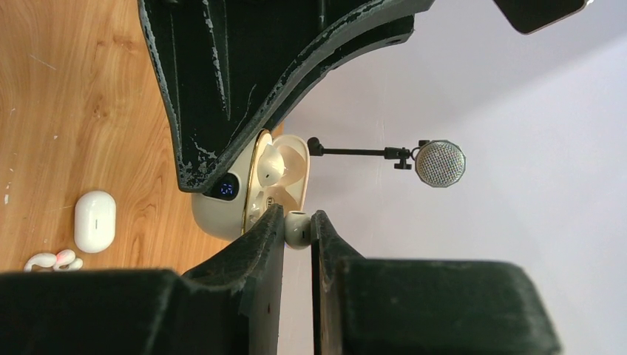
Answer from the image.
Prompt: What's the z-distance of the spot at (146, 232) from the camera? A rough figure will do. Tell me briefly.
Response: It's roughly 42 centimeters from the lens.

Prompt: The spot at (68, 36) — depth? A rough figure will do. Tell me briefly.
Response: Its depth is about 32 centimeters.

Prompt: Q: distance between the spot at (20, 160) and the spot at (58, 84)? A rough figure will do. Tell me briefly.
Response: Somewhere around 8 centimeters.

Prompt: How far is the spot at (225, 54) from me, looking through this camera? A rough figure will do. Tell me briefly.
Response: Its depth is about 12 centimeters.

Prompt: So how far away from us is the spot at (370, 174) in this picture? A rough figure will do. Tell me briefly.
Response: Around 67 centimeters.

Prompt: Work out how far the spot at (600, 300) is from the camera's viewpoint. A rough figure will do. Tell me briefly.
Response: Close to 51 centimeters.

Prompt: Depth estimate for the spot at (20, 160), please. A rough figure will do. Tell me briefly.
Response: Approximately 29 centimeters.

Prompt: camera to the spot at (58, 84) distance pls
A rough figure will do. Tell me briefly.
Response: 32 centimeters.

